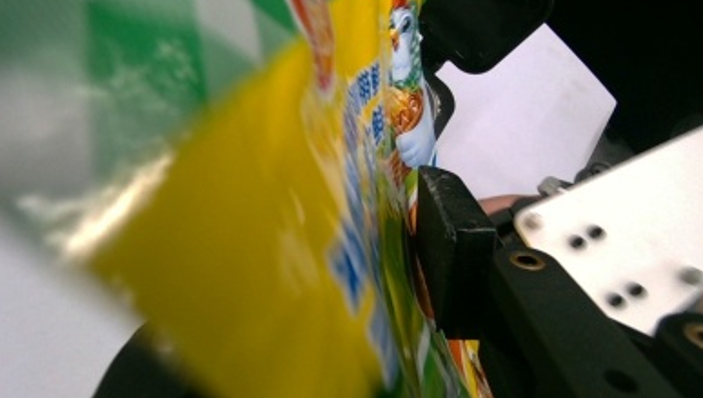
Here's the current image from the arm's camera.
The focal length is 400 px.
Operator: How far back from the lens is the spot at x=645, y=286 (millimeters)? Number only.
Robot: 127
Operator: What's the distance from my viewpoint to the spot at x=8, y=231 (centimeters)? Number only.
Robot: 22.2
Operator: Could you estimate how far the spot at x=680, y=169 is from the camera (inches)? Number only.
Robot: 5.2
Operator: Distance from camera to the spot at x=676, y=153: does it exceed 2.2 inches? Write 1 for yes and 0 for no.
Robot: 1
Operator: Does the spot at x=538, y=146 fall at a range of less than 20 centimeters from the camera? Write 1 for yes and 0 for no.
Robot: 0
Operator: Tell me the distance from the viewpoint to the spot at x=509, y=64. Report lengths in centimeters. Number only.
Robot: 43.1
